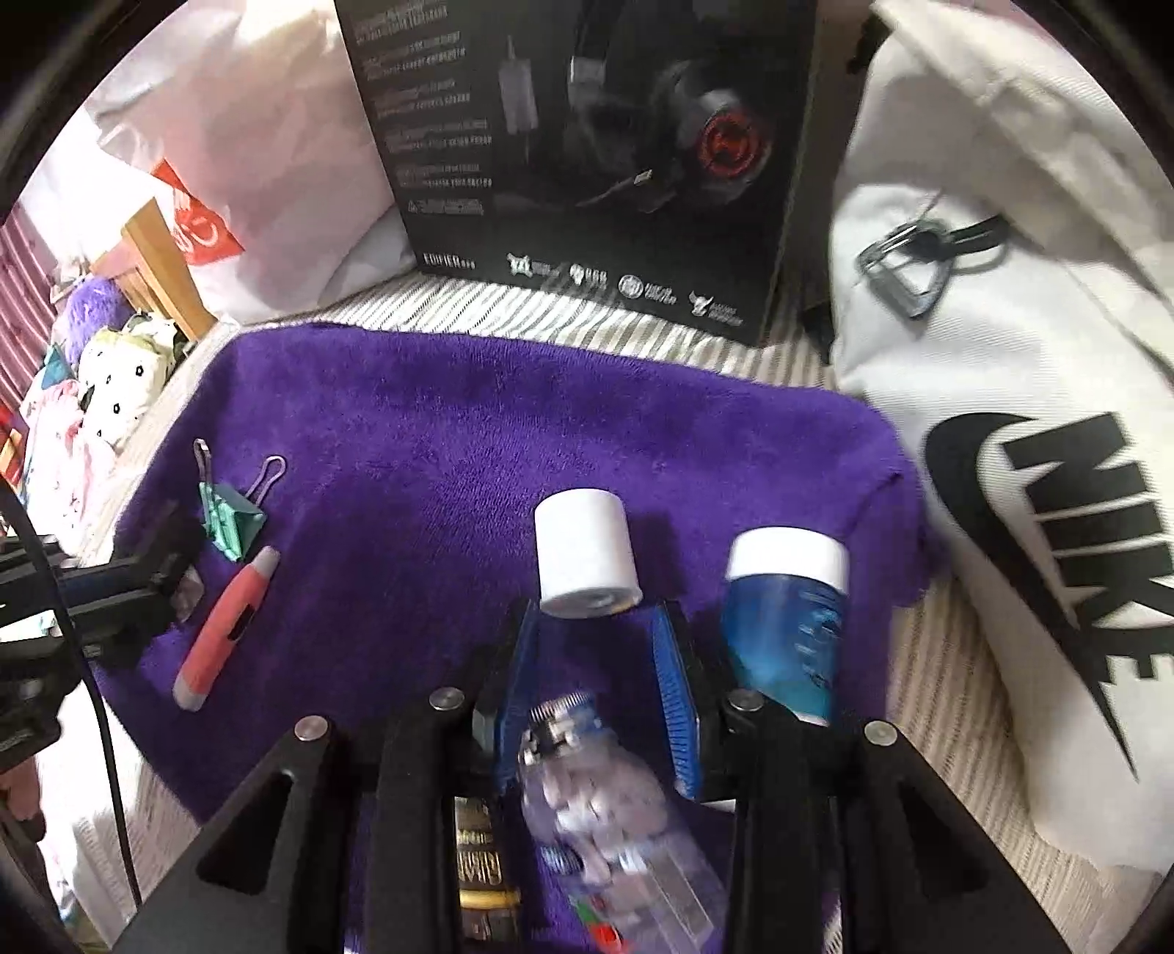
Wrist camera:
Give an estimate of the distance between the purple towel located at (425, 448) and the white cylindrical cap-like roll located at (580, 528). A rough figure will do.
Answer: Somewhere around 0.09 m.
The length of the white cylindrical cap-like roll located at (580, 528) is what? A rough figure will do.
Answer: Roughly 0.04 m at its longest.
